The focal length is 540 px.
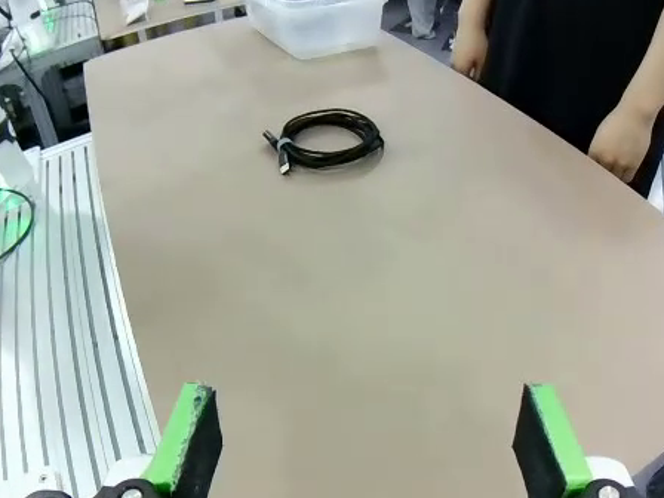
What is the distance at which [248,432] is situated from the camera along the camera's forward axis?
389 mm

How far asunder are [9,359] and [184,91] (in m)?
0.521

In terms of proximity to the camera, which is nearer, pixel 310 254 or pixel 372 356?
pixel 372 356

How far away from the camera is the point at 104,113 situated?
0.850 m

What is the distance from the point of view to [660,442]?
1.158 ft

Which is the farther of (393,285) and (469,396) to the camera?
(393,285)

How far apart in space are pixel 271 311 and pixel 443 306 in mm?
157

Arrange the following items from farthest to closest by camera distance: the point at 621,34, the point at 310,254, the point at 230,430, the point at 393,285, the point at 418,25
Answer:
the point at 418,25, the point at 621,34, the point at 310,254, the point at 393,285, the point at 230,430

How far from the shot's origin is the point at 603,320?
0.451 m

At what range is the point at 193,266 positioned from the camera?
21.08 inches

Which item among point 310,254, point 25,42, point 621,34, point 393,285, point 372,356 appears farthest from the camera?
point 25,42

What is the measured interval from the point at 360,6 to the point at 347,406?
2.437 ft

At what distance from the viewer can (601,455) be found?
35.2 centimetres

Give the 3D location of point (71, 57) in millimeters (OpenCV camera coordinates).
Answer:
(-1018, -776, 1853)

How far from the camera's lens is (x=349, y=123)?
72.7cm

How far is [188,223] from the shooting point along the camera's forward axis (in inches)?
23.30

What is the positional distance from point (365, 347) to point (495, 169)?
0.319m

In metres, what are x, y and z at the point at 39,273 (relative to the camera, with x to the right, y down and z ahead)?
(-0.470, 0.030, 0.772)

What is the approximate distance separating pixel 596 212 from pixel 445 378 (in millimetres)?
304

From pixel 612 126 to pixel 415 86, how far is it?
32.0cm

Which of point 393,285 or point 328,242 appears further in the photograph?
point 328,242

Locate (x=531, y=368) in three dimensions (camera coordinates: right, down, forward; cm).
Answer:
(16.7, 9.8, 41.9)

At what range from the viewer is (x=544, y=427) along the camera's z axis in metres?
0.110
